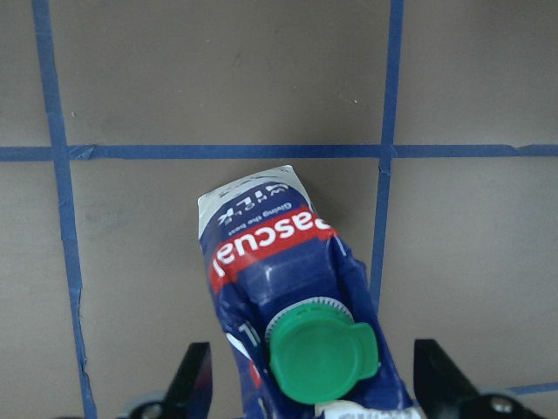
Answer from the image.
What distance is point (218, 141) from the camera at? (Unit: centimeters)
29.1 cm or so.

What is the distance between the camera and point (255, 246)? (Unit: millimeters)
Looks like 142 mm.

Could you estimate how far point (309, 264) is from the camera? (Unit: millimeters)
The depth is 138 mm.

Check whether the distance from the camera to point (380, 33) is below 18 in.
Yes.

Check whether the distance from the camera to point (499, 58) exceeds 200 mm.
Yes.

